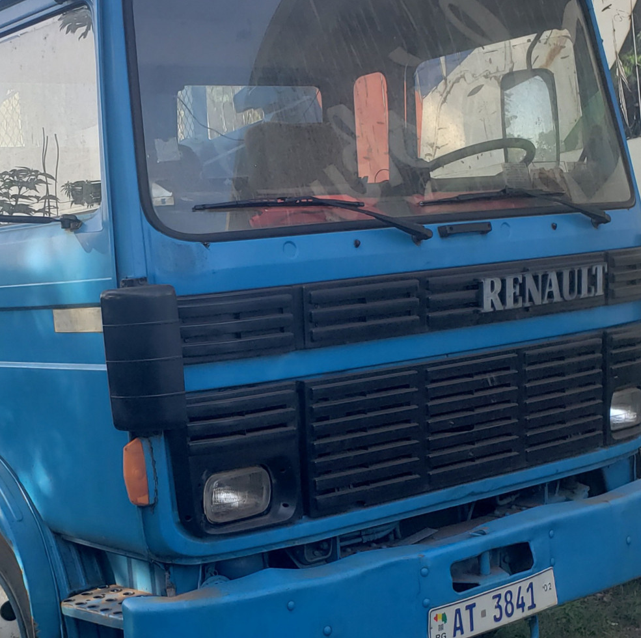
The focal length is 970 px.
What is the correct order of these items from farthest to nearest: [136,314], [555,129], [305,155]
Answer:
[555,129]
[305,155]
[136,314]

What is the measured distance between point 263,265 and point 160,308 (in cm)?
35

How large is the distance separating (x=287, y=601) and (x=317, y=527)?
0.26 m

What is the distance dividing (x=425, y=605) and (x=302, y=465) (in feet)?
1.66

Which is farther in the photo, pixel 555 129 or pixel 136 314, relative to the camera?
pixel 555 129

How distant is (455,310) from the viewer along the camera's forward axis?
294cm

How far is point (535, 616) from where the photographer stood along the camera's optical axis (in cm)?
303

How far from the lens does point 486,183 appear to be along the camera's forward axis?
10.3 ft

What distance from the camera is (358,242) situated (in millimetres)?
2765

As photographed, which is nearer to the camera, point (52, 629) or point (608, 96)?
point (52, 629)

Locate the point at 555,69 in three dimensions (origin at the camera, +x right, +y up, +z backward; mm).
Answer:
(832, 884, -3443)

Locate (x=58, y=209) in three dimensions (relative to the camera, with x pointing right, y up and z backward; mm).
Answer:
(-763, 319, -2799)

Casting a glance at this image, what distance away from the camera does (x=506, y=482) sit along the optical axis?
308 centimetres

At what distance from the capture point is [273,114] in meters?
2.82

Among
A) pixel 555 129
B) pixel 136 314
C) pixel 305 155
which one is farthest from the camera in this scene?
pixel 555 129

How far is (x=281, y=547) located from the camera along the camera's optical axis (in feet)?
8.74

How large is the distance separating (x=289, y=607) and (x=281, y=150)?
1.25 m

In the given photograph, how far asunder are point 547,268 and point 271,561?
1.26 m

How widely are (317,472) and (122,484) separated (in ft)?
1.75

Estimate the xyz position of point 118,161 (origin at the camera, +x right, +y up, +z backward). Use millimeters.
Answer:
(-540, 422, -2574)

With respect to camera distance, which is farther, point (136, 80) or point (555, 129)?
point (555, 129)

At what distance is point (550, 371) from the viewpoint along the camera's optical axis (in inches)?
124

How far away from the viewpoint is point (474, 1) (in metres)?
3.26
